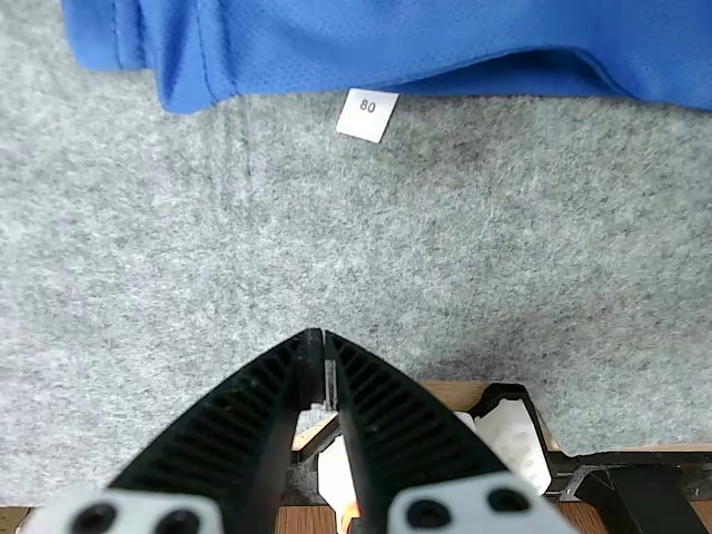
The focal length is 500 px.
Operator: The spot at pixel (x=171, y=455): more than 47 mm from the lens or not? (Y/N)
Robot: Y.
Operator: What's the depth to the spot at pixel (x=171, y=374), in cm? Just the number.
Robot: 20.4
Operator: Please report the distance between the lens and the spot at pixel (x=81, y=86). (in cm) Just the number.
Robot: 14.1
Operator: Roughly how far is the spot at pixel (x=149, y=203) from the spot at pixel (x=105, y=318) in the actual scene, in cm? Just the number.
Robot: 5.3
